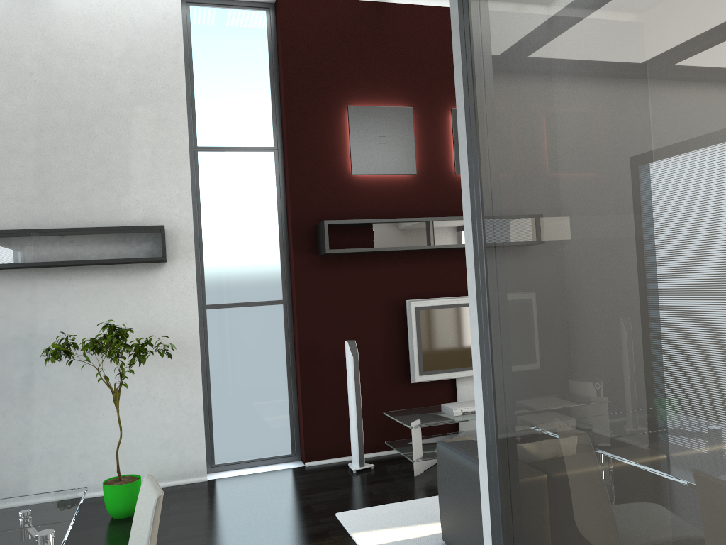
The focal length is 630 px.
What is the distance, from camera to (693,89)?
3.33 ft

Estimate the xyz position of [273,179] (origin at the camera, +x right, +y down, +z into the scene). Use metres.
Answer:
(-0.88, -0.91, 6.16)

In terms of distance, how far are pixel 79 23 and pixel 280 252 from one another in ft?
8.78

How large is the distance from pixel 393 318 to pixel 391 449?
1.29m

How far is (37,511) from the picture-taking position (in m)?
2.86

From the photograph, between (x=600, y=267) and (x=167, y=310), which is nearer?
(x=600, y=267)

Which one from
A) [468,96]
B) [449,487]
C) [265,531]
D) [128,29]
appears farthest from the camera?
[128,29]

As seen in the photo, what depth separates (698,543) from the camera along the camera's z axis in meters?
1.05

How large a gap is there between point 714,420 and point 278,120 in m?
5.63

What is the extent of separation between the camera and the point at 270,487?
5361 millimetres

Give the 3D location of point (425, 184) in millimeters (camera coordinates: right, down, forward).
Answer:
(638, -891, 6395)

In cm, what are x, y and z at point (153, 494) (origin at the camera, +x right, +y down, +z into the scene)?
(-77, 82, 232)

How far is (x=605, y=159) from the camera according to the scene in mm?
1227

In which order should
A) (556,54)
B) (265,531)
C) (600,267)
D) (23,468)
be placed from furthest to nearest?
(23,468), (265,531), (556,54), (600,267)

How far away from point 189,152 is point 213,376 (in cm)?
212

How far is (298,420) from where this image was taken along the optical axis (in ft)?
20.1

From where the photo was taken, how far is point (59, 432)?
5337mm

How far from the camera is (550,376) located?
1.44 meters

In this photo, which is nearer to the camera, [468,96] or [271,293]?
[468,96]

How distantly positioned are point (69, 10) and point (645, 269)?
19.0 ft

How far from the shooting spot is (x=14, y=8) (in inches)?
211

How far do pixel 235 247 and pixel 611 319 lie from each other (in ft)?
16.7

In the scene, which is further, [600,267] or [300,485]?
[300,485]
